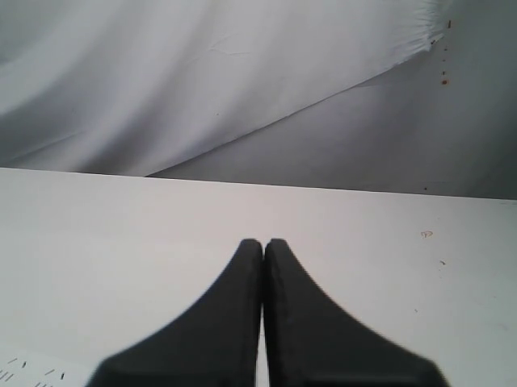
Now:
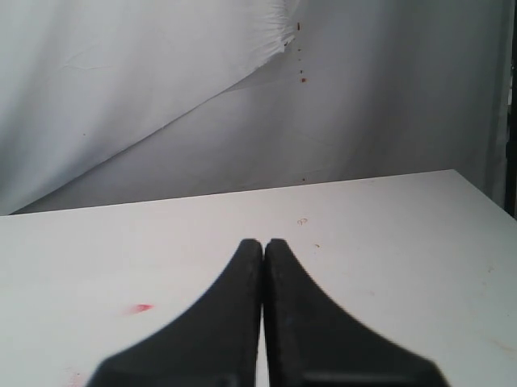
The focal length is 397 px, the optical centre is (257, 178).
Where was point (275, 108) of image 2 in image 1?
[407, 109]
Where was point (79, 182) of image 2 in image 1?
[205, 157]
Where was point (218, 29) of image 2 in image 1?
[361, 22]
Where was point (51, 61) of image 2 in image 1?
[200, 43]
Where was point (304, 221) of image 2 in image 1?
[429, 234]
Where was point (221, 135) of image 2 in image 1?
[344, 131]
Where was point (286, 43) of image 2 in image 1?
[433, 42]
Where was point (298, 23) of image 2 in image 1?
[449, 21]
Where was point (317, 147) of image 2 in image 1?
[447, 157]
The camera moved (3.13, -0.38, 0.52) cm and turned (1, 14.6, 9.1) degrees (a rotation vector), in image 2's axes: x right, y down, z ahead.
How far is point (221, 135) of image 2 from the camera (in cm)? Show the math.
Same point in image 1: (344, 131)
Lens distortion: small
Corrected for the turn = (344, 131) rotated by (-1, -14.6, -9.1) degrees = (234, 134)
Parallax in x = 234 - 221 = 13 px
Pixels from centre = 234 - 257 = -23 px
Depth = (focal length * move right - pixels from centre * move ahead) / parallax = (397 * 3.13 - (-23) * 0.52) / 13 = (1242.61 - (-11.96)) / 13 = 1254.57 / 13 = 96.5 cm
